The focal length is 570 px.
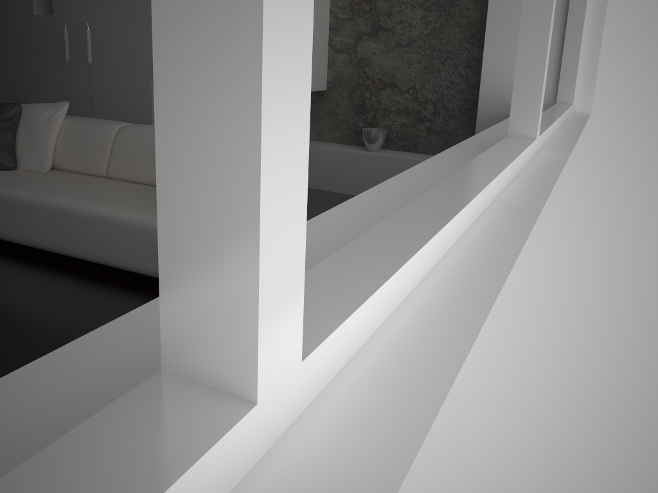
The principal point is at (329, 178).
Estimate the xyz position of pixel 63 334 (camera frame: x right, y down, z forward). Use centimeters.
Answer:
(-114, 67, 242)

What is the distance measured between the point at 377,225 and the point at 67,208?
8.22 ft

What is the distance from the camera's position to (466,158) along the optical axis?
205 cm

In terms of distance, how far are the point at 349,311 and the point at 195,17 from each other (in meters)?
0.39

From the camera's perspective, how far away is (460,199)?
1.23 m

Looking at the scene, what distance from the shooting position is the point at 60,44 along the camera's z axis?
6246 millimetres

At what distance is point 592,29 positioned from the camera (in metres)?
3.90

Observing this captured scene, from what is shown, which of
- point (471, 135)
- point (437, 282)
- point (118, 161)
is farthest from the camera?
point (471, 135)

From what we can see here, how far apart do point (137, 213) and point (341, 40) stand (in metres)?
2.80

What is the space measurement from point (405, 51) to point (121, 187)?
2.62 m

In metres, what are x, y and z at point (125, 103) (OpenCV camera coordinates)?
(-2.15, -0.80, 5.97)

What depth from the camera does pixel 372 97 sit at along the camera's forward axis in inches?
197

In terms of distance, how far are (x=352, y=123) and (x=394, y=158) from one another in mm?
635

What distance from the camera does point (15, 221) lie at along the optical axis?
10.6 feet

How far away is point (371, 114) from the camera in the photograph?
16.6 ft

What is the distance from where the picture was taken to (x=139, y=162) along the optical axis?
3.53 m

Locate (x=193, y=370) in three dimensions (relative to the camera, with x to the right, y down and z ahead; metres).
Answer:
(-0.13, 0.18, 0.53)

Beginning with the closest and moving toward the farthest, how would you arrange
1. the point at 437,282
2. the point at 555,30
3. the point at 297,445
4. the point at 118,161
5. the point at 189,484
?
the point at 189,484, the point at 297,445, the point at 437,282, the point at 118,161, the point at 555,30

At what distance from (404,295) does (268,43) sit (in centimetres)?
54

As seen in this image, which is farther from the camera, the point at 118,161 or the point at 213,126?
the point at 118,161

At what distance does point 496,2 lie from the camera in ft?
13.6

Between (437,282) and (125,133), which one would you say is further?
(125,133)
